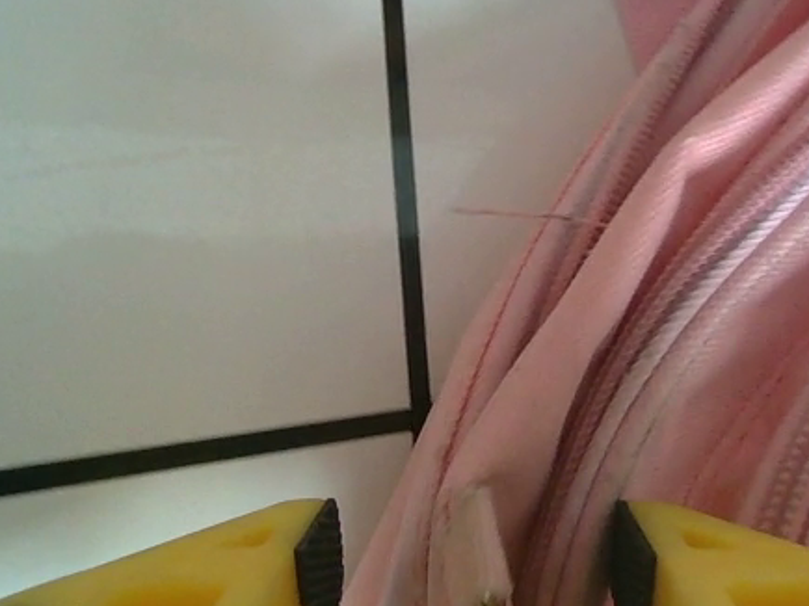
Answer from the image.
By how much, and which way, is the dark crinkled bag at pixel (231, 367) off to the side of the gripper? I can't tell, because I don't see any dark crinkled bag.
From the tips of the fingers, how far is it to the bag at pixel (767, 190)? That's about 5.9 centimetres.
